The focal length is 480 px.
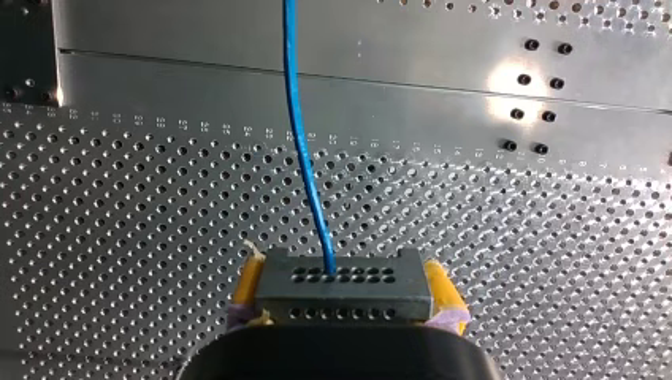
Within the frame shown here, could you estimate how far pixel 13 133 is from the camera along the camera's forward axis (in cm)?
44.8

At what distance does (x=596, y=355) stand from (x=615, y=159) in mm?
221

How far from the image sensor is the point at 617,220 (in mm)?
477

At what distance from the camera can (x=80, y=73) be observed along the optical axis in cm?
42.8

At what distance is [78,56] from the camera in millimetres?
423

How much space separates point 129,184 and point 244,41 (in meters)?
0.176

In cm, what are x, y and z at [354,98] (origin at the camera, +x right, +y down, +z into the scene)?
(1.5, -9.6, 43.6)

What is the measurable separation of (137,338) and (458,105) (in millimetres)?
410

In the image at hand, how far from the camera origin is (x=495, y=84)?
0.433m

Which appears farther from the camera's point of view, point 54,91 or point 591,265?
point 591,265

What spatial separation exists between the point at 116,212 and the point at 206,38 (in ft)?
0.627

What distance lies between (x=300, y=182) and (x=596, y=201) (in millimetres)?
291

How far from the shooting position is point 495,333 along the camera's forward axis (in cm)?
51.5

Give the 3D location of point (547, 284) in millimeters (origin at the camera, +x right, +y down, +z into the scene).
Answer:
(218, 84, 497)

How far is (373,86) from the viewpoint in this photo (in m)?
0.433

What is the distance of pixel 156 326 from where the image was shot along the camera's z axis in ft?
1.672

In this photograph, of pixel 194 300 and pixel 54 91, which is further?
pixel 194 300

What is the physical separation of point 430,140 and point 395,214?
0.080m

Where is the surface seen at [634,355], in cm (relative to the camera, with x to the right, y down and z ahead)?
(32.6, 16.7, 52.6)

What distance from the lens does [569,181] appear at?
1.518 ft

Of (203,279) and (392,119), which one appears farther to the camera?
(203,279)
